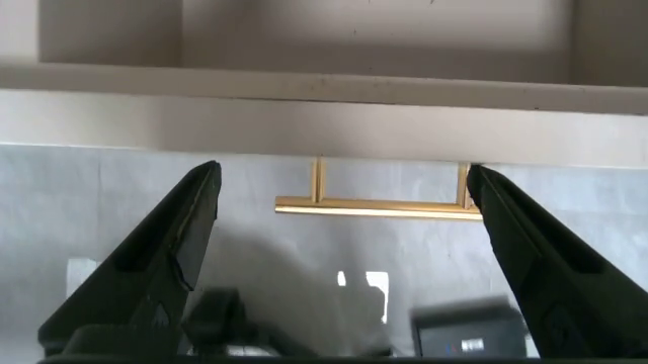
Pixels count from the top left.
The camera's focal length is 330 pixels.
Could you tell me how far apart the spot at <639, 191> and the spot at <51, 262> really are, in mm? Roughly 1259 millimeters.
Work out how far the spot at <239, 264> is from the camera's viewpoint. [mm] Depth: 715 millimeters.
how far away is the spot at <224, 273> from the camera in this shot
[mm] Its depth is about 719 millimeters.
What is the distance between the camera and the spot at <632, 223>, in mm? 697 millimeters, roughly.
